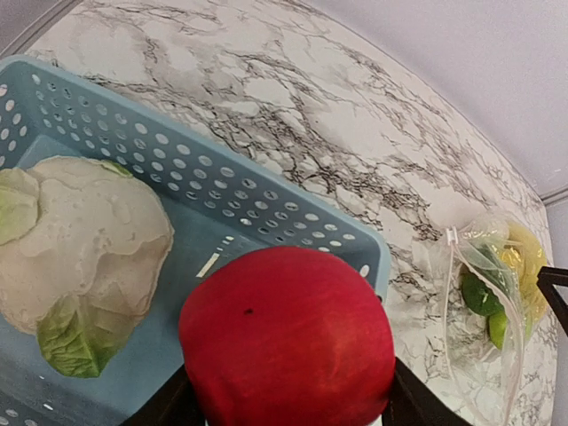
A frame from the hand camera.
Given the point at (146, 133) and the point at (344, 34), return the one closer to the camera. point at (146, 133)
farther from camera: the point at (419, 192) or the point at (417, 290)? point at (419, 192)
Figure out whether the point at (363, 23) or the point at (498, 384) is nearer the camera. point at (498, 384)
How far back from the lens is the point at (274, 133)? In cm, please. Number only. 28.9
